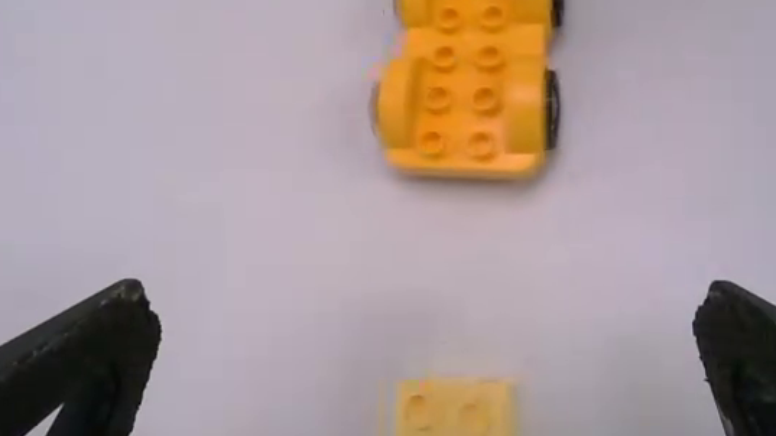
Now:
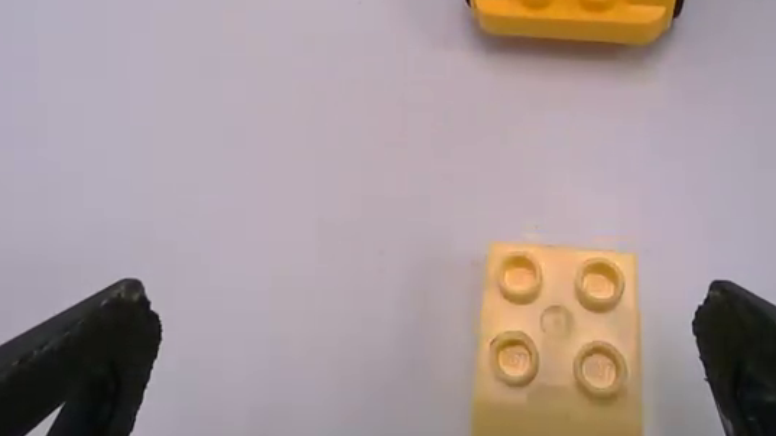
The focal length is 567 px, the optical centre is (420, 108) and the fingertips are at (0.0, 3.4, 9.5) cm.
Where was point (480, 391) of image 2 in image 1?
out of view
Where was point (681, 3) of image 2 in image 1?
[555, 140]
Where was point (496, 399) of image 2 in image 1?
out of view
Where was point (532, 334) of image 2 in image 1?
out of view
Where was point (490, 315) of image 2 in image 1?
out of view
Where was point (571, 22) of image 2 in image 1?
[463, 169]
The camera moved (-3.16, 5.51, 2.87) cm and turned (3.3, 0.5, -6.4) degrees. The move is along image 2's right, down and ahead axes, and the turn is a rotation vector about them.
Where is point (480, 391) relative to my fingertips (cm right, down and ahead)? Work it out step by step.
In image 1: out of view, so can't triangulate
Depth ≈ 10.9 cm
Right of the camera = (x - centre x) · depth / focal length = (480 - 420) · 10.9 / 567 = 1.2 cm
Down from the camera = (y - centre y) · depth / focal length = (391 - 108) · 10.9 / 567 = 5.4 cm
From the fingertips = (right, down, depth) - fingertips = (1.2, 5.4, 10.9) - (0.0, 3.4, 9.5) = (1.2, 2.0, 1.4) cm
Between the fingers? no
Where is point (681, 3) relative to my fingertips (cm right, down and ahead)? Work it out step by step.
In image 1: (555, 140)
Lens distortion: small
Corrected for the turn = (555, 140) rotated by (-3.3, -0.5, 6.4) degrees = (544, 187)
Disparity in y = 187 - 3 = 184 px
Pixels from centre = 187 - 108 = 79 px
Depth = (focal length · move down - pixels from centre · move ahead) / disparity = (567 · 5.51 - 79 · 2.87) / 184 = (3124.17 - 226.73) / 184 = 2897.44 / 184 = 15.7 cm
Right of the camera = (x - centre x) · depth / focal length = (681 - 420) · 15.7 / 567 = 7.2 cm
Down from the camera = (y - centre y) · depth / focal length = (3 - 108) · 15.7 / 567 = -2.9 cm
From the fingertips = (right, down, depth) - fingertips = (7.2, -2.9, 15.7) - (0.0, 3.4, 9.5) = (7.2, -6.3, 6.2) cm
Between the fingers? no
